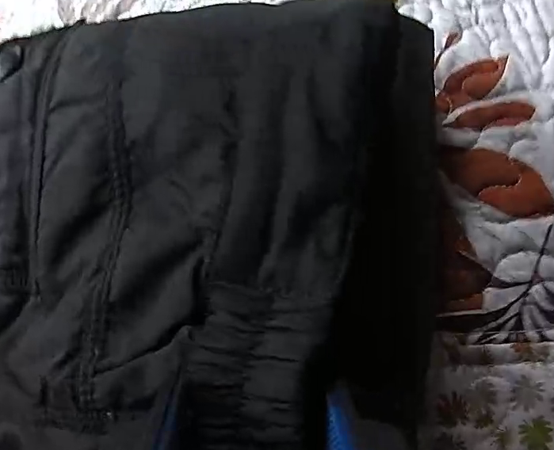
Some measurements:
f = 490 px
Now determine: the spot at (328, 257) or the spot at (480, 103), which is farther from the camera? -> Ranking the spot at (328, 257) and the spot at (480, 103) by depth, the farther comes out as the spot at (480, 103).
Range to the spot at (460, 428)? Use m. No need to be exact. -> The distance between the lens and the spot at (460, 428) is 0.17 m.
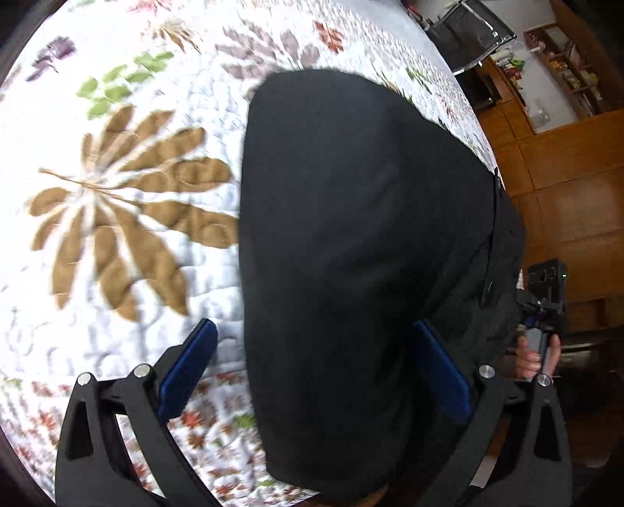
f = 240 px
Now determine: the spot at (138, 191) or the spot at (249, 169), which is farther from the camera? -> Ranking the spot at (138, 191) and the spot at (249, 169) by depth, the farther comes out as the spot at (249, 169).
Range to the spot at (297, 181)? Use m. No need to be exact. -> The distance between the lens and the spot at (297, 181) is 0.12 m.
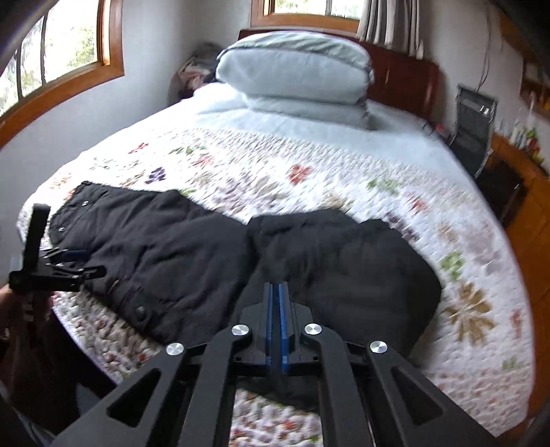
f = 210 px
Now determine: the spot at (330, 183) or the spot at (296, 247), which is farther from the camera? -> Ranking the spot at (330, 183) and the spot at (296, 247) by depth, the farther comes out as the spot at (330, 183).
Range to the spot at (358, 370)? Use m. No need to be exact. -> The distance between the lens and the spot at (358, 370) is 0.06 m.
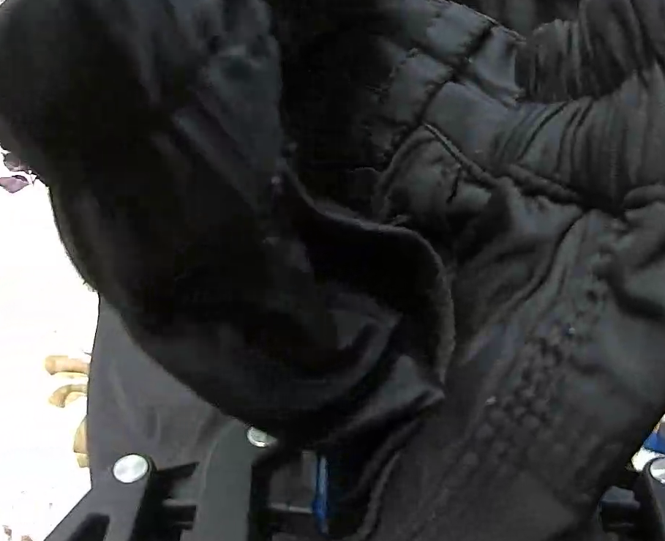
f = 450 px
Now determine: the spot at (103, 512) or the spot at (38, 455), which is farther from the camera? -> Ranking the spot at (103, 512) and the spot at (38, 455) by depth, the farther comes out as the spot at (38, 455).
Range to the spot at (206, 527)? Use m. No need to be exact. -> The distance between the lens and the spot at (206, 527) is 0.06 m.
